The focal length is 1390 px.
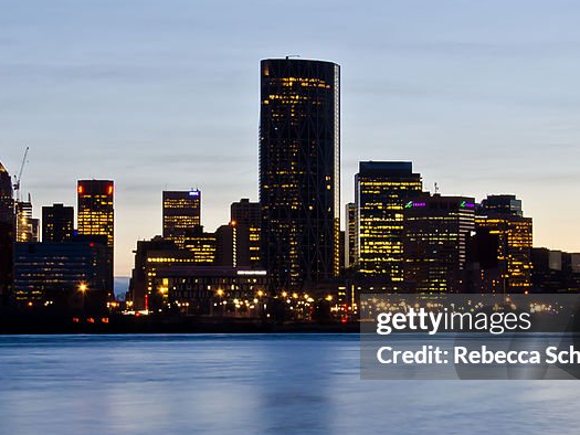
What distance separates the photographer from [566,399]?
2502 inches

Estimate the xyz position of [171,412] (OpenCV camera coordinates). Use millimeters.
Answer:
(-4945, 8156, 58070)

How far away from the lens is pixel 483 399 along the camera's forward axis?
6394 centimetres

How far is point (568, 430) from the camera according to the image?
159 feet

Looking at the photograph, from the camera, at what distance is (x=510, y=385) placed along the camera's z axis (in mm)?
75351

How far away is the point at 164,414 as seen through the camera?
2237 inches

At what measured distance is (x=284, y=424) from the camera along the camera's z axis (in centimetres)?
5198

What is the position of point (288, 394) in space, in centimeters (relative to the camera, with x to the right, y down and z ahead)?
(-6, 897, 7038)

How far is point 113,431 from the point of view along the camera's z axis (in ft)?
161

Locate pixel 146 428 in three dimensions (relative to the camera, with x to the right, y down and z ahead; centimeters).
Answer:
(-519, 765, 5018)

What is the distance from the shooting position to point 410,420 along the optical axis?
52.6 m

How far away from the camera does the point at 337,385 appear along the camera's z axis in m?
78.1
